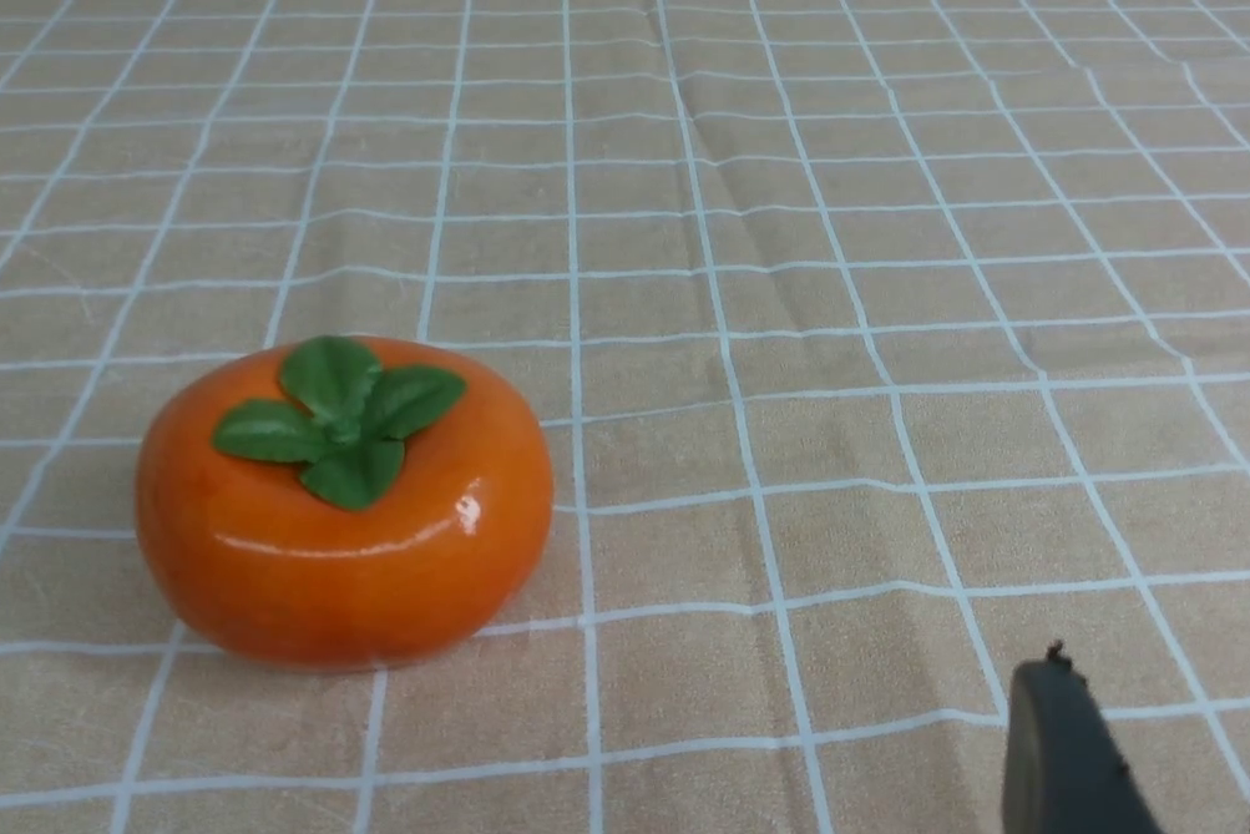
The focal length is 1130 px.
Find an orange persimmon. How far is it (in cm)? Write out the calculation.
Location: (345, 481)
Opposite edges: (136, 504), (552, 504)
Apparent size = 552 - 136 = 416 px
Real size ~ 8.5 cm
Depth = focal length * real size / apparent size = 1130 * 8.5 / 416 = 23.1 cm
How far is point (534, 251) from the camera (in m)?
0.398
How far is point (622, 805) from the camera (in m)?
0.238
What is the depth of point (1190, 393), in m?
0.348
